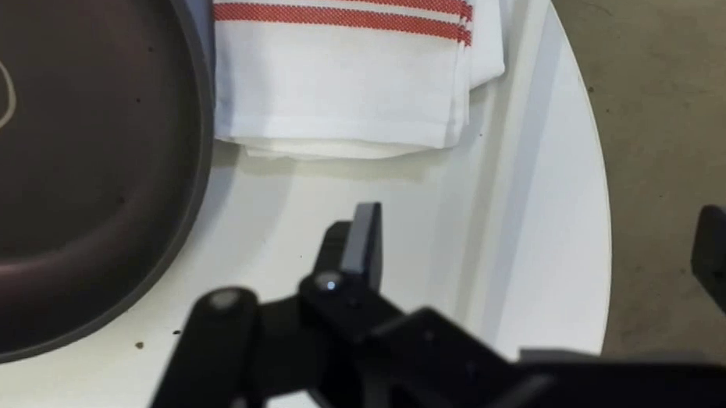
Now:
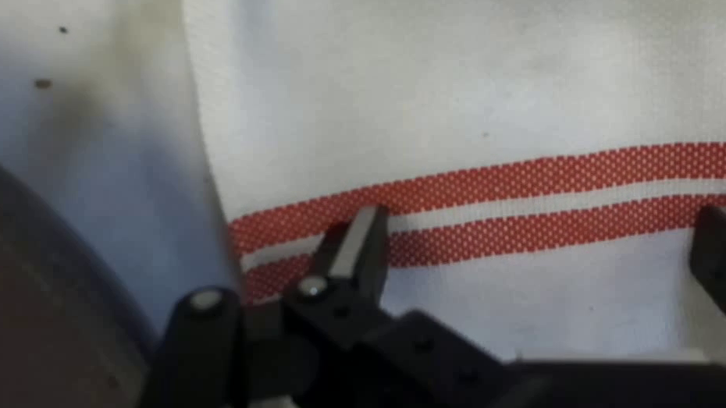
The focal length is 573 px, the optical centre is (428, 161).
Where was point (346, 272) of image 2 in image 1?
on the gripper
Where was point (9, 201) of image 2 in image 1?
out of view
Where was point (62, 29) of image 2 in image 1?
out of view
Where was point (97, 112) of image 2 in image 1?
out of view
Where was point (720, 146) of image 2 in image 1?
out of view
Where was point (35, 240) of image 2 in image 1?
out of view
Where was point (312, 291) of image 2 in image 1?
on the gripper
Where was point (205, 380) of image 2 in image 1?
on the gripper
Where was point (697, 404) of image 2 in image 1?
on the gripper
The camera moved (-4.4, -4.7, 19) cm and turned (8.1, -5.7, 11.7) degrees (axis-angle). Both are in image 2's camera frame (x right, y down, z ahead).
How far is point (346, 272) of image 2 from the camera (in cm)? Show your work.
Same point in image 1: it moves with the camera, so can't triangulate
Depth ~ 11.8 cm
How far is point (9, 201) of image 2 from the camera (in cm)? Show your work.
Same point in image 1: out of view, so can't triangulate
Depth ~ 10.5 cm
